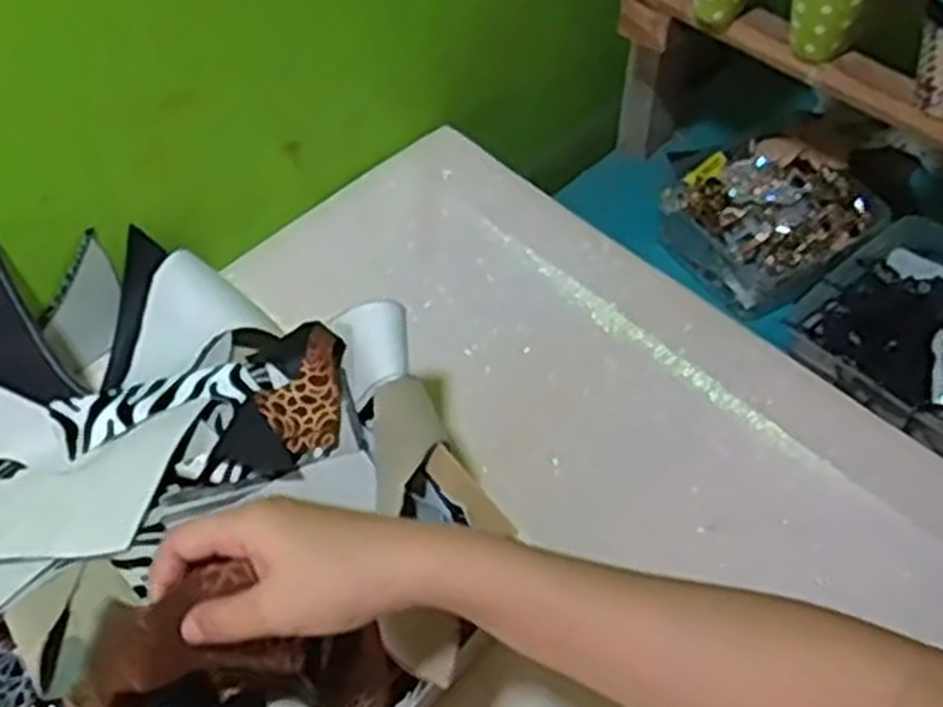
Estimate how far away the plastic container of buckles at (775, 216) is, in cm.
93.9
